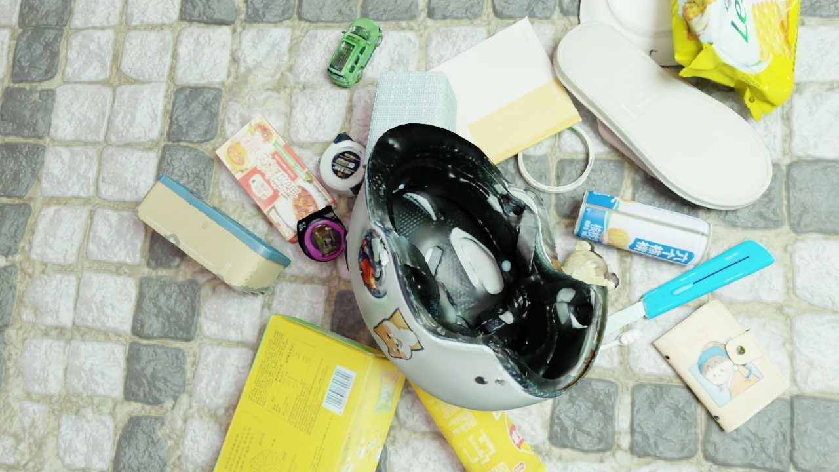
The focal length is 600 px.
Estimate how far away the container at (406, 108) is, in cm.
67.6
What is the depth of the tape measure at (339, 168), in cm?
72.2
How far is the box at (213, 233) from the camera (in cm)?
70.1
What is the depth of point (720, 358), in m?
0.62
